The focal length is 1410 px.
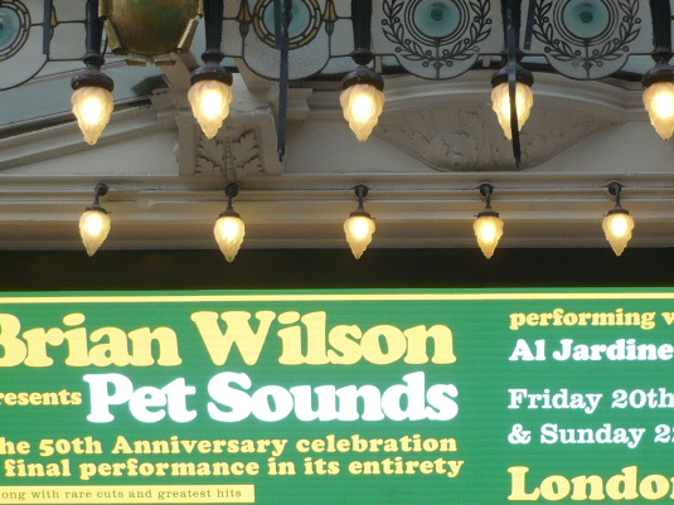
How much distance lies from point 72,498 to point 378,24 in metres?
3.25

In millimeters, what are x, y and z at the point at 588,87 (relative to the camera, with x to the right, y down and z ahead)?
(1444, -941, 8135)

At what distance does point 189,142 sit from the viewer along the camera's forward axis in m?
8.14

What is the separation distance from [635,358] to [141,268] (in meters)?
3.10

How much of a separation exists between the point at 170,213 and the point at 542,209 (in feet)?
7.13

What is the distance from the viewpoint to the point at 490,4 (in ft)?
23.1

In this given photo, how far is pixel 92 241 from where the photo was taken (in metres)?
7.96

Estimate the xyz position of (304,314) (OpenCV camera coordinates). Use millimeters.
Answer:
(-188, 360, 8210)

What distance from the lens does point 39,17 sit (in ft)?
27.2

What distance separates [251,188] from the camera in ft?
27.3

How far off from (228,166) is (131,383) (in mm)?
1374

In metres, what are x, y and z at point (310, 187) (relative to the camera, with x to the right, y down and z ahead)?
(-0.15, -0.37, 8.27)

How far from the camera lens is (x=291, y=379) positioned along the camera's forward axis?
322 inches

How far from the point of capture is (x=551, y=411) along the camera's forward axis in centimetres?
812

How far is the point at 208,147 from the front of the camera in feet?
26.7

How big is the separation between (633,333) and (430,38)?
7.63 ft

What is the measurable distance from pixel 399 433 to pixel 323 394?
50 centimetres

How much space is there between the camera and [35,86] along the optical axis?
8688mm
